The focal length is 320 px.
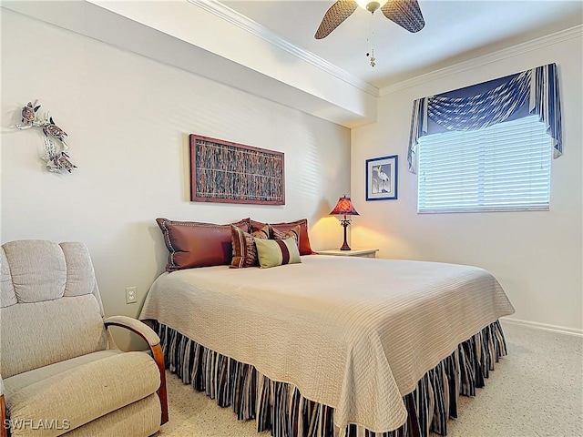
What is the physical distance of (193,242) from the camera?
8.24 feet

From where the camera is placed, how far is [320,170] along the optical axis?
412 cm

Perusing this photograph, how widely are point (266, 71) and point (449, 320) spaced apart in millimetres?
2440

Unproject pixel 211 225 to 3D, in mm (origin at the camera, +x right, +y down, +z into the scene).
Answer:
(-684, 59, 2752)

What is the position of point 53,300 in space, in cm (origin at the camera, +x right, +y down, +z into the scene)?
(-129, 45, 173)

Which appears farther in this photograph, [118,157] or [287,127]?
[287,127]

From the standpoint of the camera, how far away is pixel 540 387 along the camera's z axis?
2.02 m

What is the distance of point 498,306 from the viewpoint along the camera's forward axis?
88.8 inches

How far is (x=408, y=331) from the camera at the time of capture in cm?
138

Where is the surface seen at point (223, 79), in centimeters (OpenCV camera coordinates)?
(-62, -128, 295)

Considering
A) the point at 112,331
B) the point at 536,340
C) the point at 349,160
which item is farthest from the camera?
the point at 349,160

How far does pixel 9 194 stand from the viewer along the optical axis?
75.9 inches

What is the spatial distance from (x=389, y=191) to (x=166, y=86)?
2.86 metres

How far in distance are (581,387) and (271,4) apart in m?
3.38

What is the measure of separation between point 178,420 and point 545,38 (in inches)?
168

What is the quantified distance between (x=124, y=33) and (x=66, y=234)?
4.69 ft

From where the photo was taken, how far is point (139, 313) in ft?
8.18

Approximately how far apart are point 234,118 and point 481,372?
2.87m

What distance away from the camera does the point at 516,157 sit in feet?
10.6

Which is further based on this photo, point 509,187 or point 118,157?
point 509,187

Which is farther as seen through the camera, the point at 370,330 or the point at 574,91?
the point at 574,91

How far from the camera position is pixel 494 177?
133 inches

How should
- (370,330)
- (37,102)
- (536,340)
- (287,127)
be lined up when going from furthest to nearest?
(287,127), (536,340), (37,102), (370,330)
